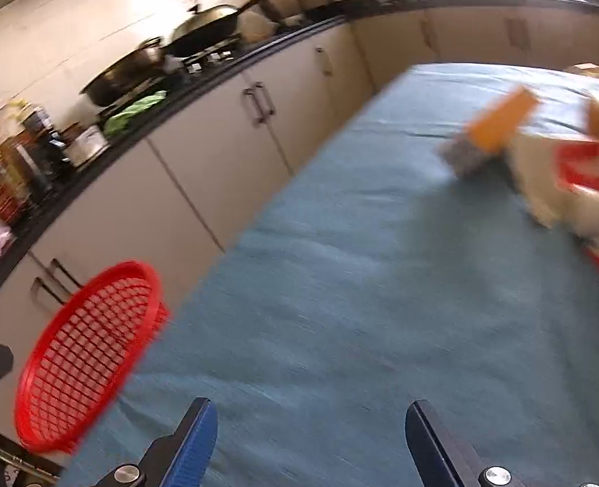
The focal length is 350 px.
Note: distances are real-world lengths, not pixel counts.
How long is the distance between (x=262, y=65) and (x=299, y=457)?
1.15 metres

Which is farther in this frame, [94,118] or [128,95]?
[94,118]

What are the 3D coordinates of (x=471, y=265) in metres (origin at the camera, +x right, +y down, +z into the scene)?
(0.093, 0.009, 0.174)

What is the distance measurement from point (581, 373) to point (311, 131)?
49.66 inches

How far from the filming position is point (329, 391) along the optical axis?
0.15 m

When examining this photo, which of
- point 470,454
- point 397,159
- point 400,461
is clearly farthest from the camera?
point 397,159

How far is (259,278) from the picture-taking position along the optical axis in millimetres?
226

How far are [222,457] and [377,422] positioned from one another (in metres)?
0.08

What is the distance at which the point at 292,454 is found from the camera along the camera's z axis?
13.0cm

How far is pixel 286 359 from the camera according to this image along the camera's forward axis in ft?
0.56

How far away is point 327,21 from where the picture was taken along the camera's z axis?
4.109 feet

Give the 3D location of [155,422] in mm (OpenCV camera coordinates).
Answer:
(-84, 97, 168)

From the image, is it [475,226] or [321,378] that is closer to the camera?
[321,378]

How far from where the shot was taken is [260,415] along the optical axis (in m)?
0.15

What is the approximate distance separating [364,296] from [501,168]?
0.15 metres

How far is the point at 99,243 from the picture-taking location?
0.72 m

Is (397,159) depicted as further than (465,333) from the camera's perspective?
Yes

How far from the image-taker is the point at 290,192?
0.30 m

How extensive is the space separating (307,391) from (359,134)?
0.881 ft

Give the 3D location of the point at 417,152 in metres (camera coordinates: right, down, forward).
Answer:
(0.098, -0.080, 0.281)

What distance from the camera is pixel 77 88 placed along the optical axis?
1033 millimetres

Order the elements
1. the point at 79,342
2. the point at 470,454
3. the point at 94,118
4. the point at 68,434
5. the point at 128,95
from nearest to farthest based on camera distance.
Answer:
1. the point at 470,454
2. the point at 68,434
3. the point at 79,342
4. the point at 128,95
5. the point at 94,118

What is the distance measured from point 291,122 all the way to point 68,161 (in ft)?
2.41
